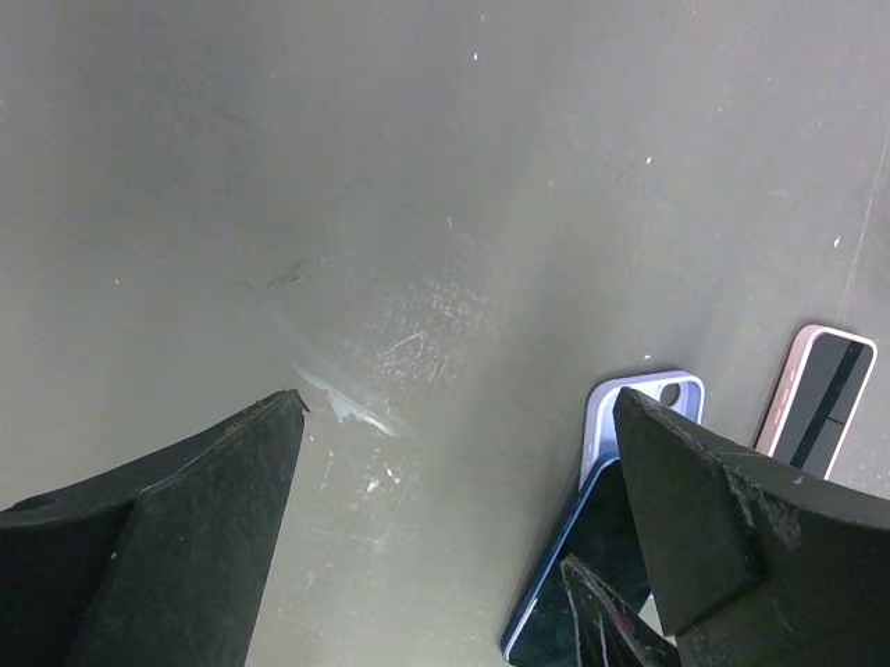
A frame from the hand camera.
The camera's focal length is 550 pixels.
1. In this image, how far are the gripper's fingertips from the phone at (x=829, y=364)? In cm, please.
32.6 centimeters
